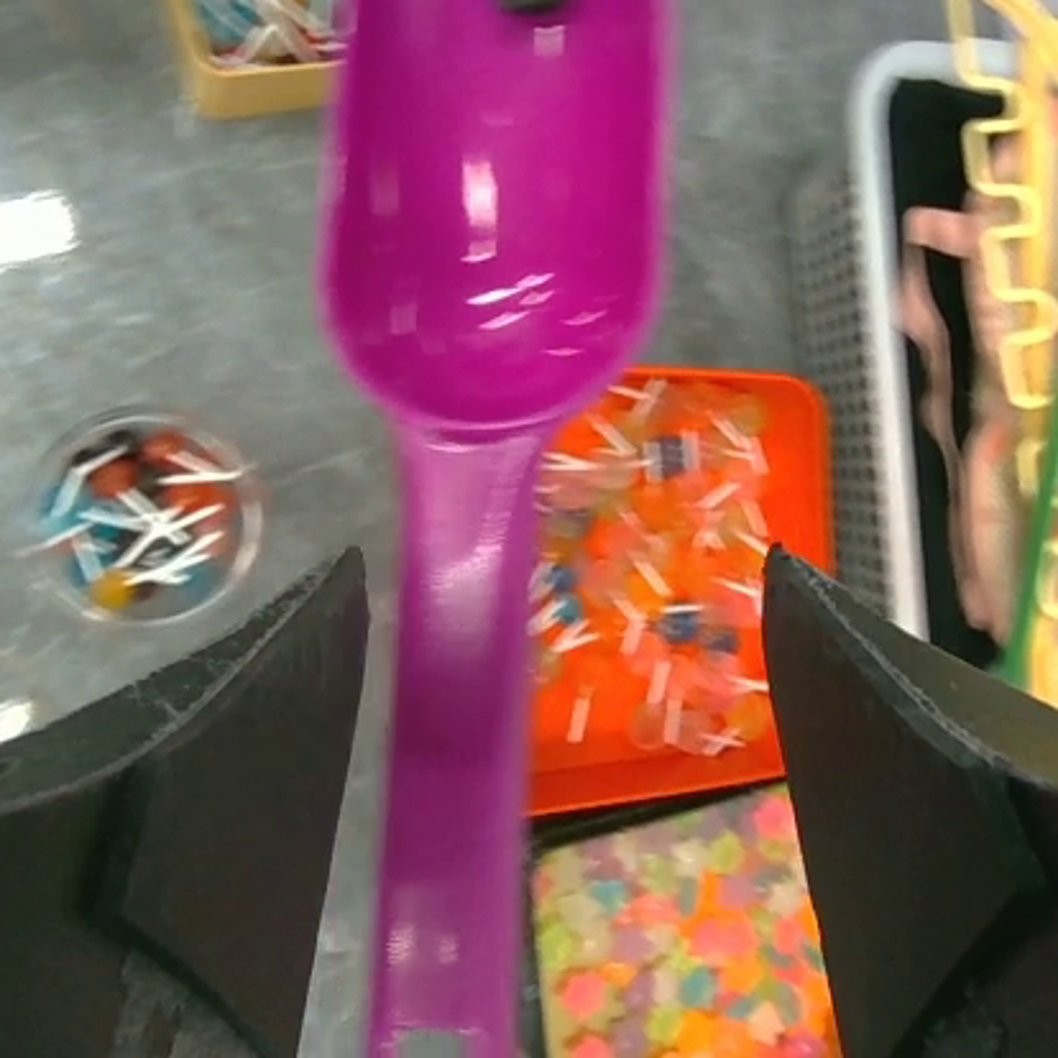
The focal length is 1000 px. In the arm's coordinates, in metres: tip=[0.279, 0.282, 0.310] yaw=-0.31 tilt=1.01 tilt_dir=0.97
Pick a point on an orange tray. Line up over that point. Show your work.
Orange tray: at (601, 770)
Going straight down, the gripper lands at: (508, 579)
Gap right in the image ≈ 0.145 m
Gap up in the image ≈ -0.103 m
Image right, in the arm's axes = (cos(yaw), sin(yaw)) = (cos(-0.31), sin(-0.31)) = (0.952, -0.305)
Image up, in the arm's axes = (-sin(yaw), cos(yaw)) = (0.305, 0.952)
Move = gap right × image right + gap up × image up = 0.145 × (0.952, -0.305) + (-0.103) × (0.305, 0.952) = (0.107, -0.142) m
New position = tip + move = (0.279, 0.282) + (0.107, -0.142) = (0.386, 0.140) m
Length of the move = √(0.107² + (-0.142)²) = 0.178 m
Lined up before the move (within 0.02 m)? 0.178 ≥ 0.02, so no
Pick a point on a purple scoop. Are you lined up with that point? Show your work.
Purple scoop: at (499, 175)
Going straight down, the gripper lands at: (508, 579)
Gap right in the image ≈ 0.002 m
Gap up in the image ≈ 0.074 m
Image right, in the arm's axes = (cos(yaw), sin(yaw)) = (cos(-0.31), sin(-0.31)) = (0.952, -0.305)
Image up, in the arm's axes = (-sin(yaw), cos(yaw)) = (0.305, 0.952)
Move = gap right × image right + gap up × image up = 0.002 × (0.952, -0.305) + 0.074 × (0.305, 0.952) = (0.024, 0.070) m
New position = tip + move = (0.279, 0.282) + (0.024, 0.070) = (0.303, 0.352) m
Length of the move = √(0.024² + 0.070²) = 0.074 m
Lined up (within 0.02 m)? 0.074 ≥ 0.02, so no
